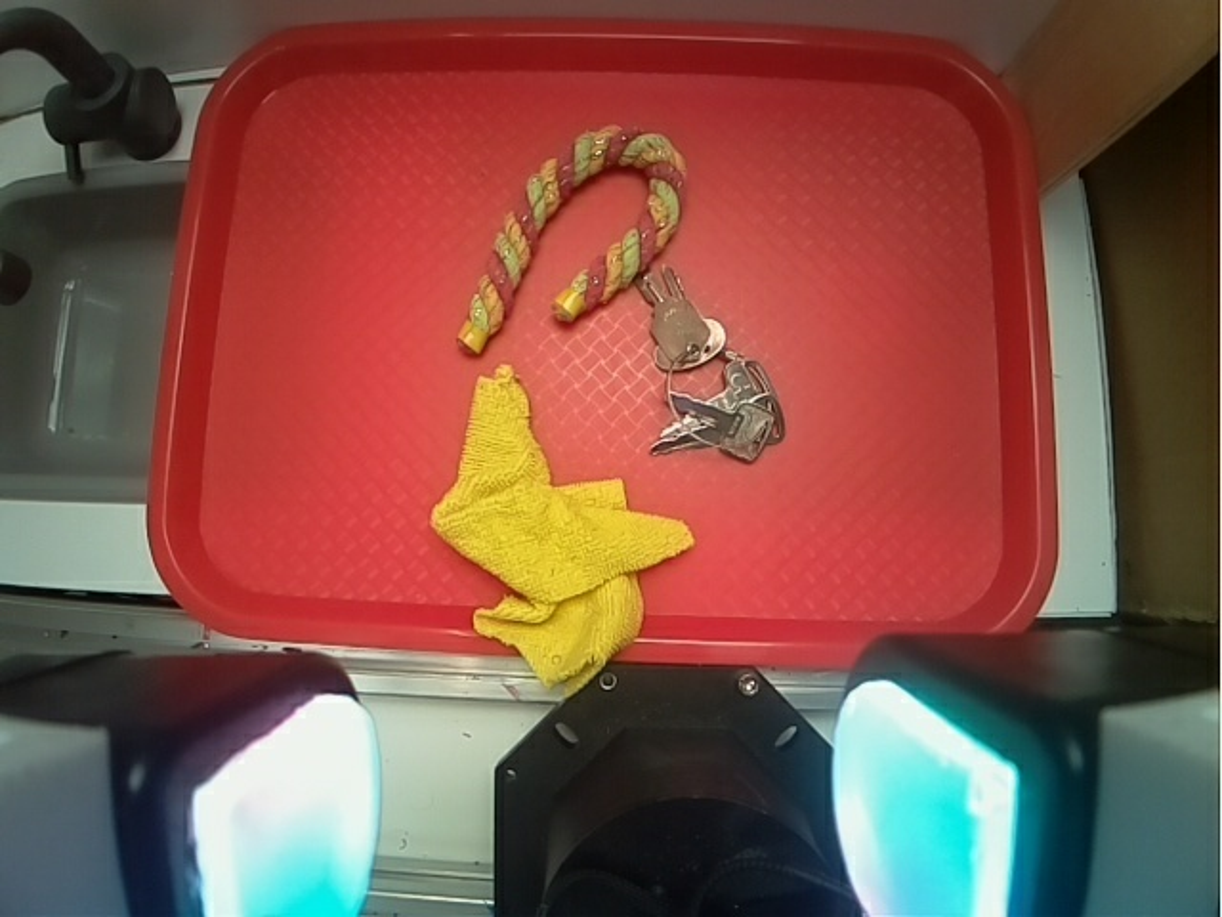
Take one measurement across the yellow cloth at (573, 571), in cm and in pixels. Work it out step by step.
Actual span ≈ 11.1 cm
Opposite edges: (458, 468), (639, 630)
Apparent span = √((639 − 458)² + (630 − 468)²) = 243 px
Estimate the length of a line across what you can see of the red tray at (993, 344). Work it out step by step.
Actual span ≈ 43.3 cm
Opposite edges: (170, 321), (1049, 358)
Apparent span = √((1049 − 170)² + (358 − 321)²) = 880 px
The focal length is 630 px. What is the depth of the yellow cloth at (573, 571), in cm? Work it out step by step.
Distance from the camera = focal length × actual span / apparent span = 630 × 11.1 / 243 = 28.8 cm
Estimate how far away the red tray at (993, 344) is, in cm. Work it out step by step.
Distance from the camera = focal length × actual span / apparent span = 630 × 43.3 / 880 = 31.0 cm
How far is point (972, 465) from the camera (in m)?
0.303
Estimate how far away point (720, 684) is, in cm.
28.2
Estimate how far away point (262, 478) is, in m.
0.309
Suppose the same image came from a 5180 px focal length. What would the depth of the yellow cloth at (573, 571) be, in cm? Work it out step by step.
Distance from the camera = focal length × actual span / apparent span = 5180 × 11.1 / 243 = 236.6 cm
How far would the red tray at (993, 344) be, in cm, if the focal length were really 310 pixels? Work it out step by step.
Distance from the camera = focal length × actual span / apparent span = 310 × 43.3 / 880 = 15.3 cm
